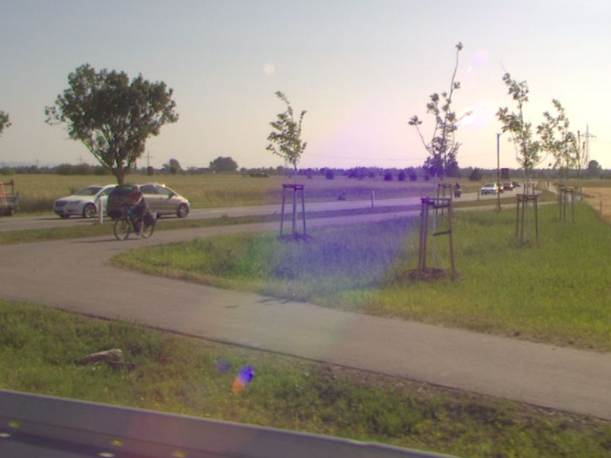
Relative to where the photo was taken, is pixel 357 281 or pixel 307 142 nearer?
pixel 357 281

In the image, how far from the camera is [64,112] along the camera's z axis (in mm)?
54444

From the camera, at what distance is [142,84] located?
5473 cm

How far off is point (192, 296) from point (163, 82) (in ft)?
147

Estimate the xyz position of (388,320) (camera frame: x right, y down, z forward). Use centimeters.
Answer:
(133, 139, 1226)

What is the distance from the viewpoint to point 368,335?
10945 mm

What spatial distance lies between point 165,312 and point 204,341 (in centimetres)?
207

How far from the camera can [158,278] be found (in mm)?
15772

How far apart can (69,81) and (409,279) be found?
4415 centimetres

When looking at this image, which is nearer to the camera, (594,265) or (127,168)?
(594,265)

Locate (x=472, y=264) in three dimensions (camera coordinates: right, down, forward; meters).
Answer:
(4.12, 0.84, 18.76)

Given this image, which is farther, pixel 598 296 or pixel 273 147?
pixel 273 147

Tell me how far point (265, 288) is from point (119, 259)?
6.07 metres

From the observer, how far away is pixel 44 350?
10.2m

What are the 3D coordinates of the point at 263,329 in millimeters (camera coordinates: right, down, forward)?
(-579, 1370, 11116)

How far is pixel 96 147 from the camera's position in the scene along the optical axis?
190ft

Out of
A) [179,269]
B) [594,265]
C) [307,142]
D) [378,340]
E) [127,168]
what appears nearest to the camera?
[378,340]

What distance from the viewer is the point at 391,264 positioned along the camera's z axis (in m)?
18.9

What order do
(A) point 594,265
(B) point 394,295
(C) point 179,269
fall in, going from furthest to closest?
(A) point 594,265 > (C) point 179,269 > (B) point 394,295

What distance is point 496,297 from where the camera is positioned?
14.7 m

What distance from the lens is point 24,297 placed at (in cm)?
1293

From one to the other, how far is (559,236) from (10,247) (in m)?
20.1

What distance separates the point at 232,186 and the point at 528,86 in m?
48.6
